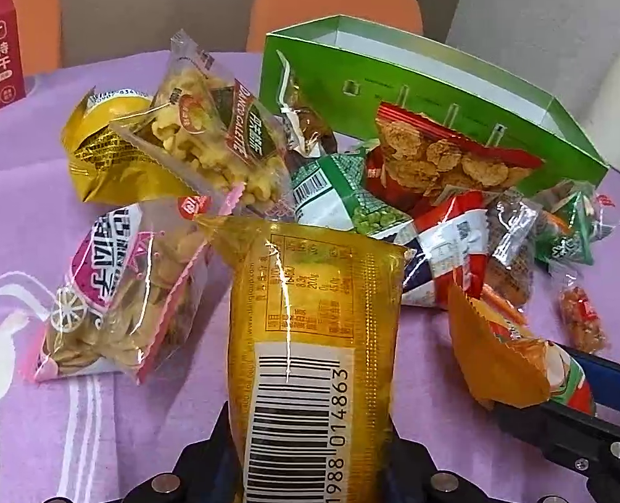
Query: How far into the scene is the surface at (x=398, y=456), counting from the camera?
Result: 8.1 cm
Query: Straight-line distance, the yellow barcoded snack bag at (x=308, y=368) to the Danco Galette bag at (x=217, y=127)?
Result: 11.3 cm
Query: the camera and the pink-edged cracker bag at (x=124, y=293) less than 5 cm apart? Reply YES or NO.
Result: NO
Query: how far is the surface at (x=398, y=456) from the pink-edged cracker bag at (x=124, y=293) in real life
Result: 9.3 cm
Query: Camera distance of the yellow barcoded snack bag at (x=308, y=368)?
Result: 8.1 cm
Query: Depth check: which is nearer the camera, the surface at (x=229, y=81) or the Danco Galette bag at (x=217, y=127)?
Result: the Danco Galette bag at (x=217, y=127)
